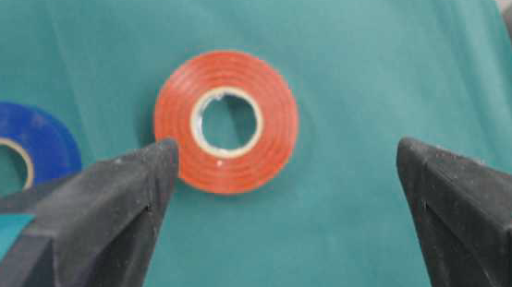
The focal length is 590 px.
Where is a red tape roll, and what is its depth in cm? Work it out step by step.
Position in the image: (209, 76)
Edge pixels: (190, 60), (264, 182)
Apparent span = √((264 - 190)² + (182 - 60)²) = 143 px
Physical span ≈ 7.6 cm
Distance = focal length × physical span / apparent span = 590 × 7.6 / 143 = 31.4 cm
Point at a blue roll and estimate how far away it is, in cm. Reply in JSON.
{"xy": [28, 129], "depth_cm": 30.9}
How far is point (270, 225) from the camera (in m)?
0.33
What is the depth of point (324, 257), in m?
0.33
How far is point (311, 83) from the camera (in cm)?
33.1
